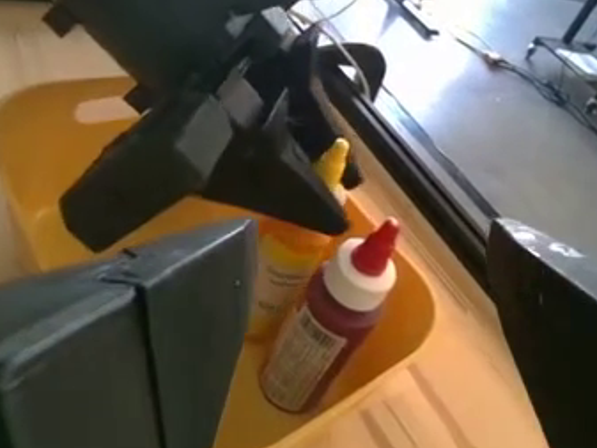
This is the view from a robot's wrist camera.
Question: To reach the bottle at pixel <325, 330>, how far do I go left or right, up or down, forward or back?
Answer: Left 0.4 inches, down 4.0 inches, forward 3.9 inches

